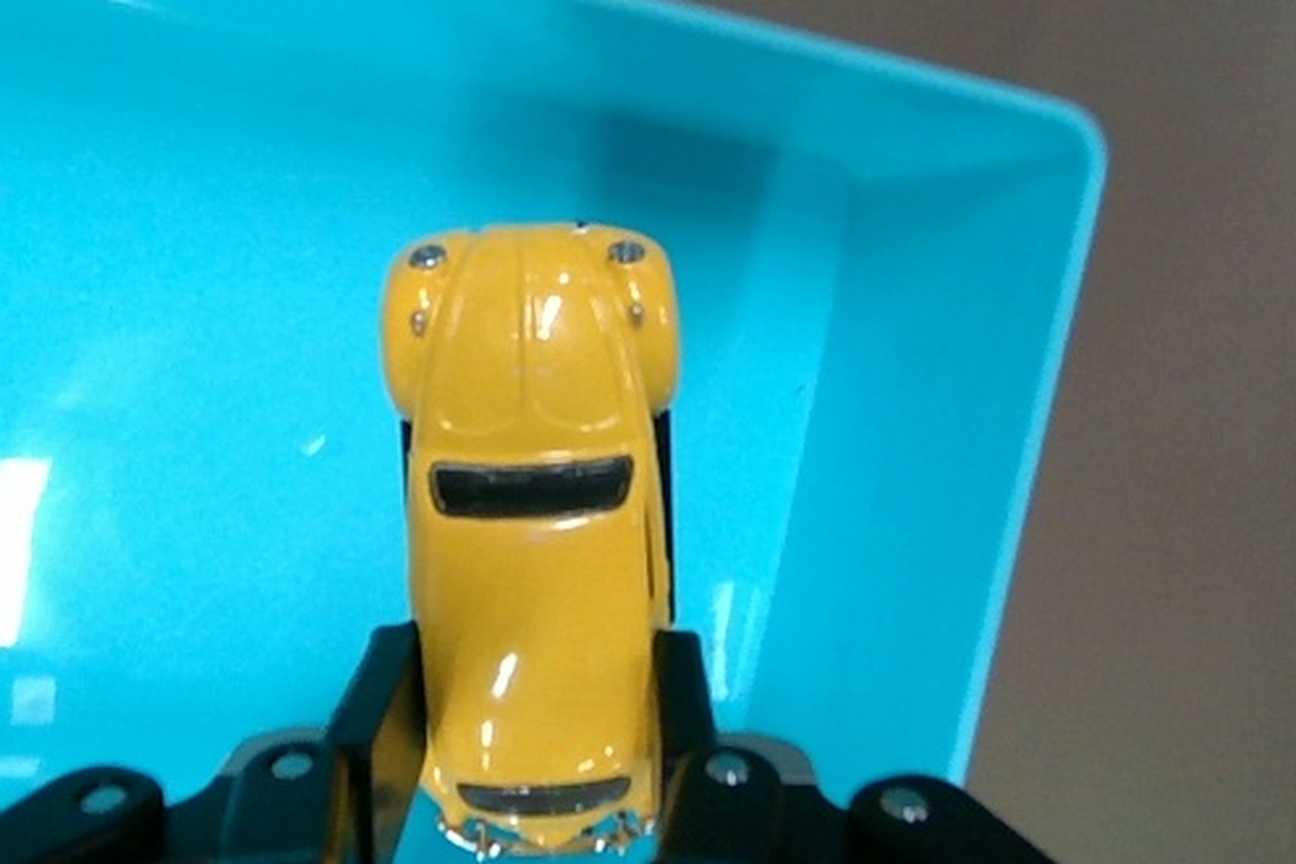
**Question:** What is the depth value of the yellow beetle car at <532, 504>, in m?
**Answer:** Approximately 0.146 m.

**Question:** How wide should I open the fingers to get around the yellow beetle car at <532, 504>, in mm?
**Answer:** About 39 mm, judging by the image.

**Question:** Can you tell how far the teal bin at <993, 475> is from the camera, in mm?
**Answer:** 244 mm or so.

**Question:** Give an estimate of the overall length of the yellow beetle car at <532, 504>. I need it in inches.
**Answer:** That's around 3.8 in.

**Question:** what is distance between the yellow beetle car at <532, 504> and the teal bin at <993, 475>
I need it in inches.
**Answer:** I'd say 5.6 in.

